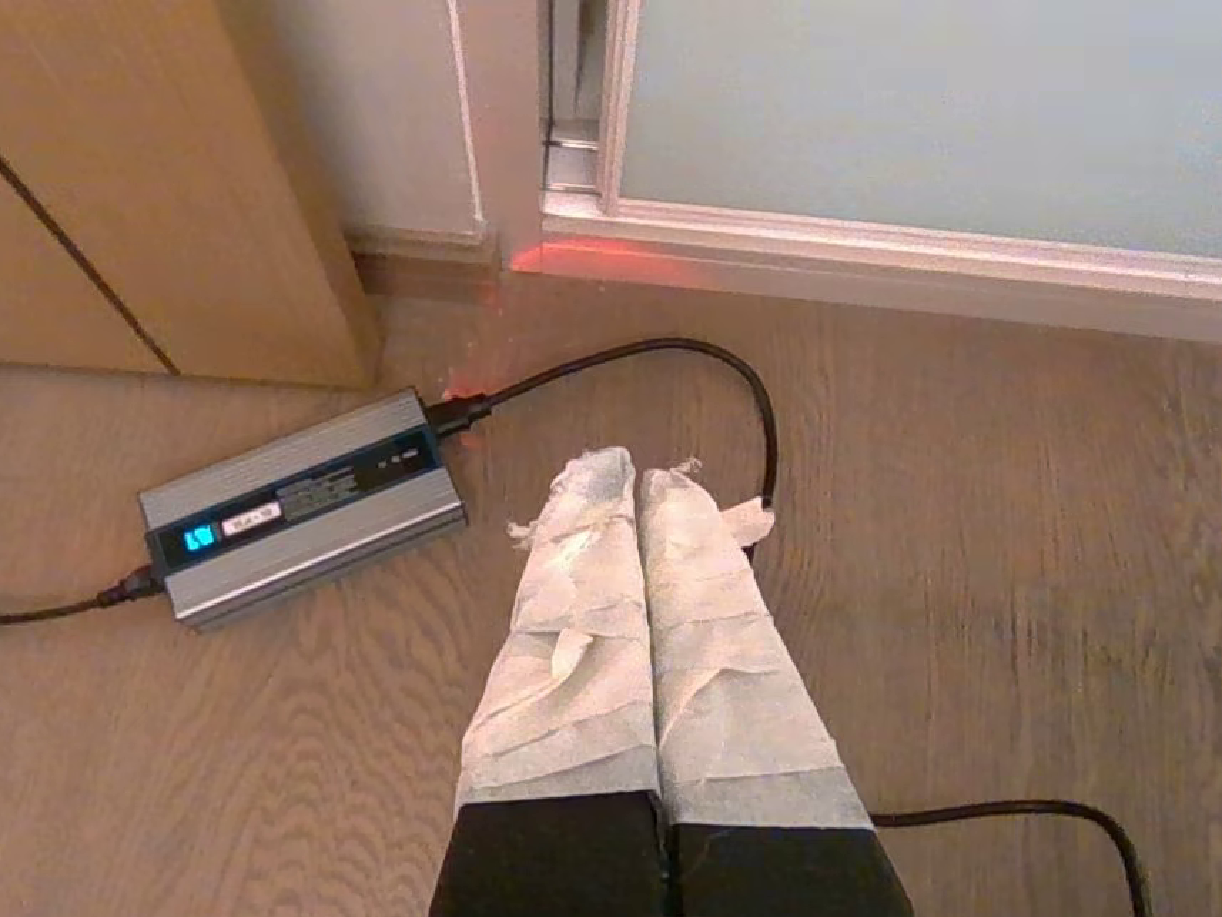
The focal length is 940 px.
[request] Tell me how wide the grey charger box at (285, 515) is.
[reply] 0.114 m
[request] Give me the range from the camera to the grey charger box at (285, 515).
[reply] 0.704 m
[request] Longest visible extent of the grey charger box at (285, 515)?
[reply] 0.228 m
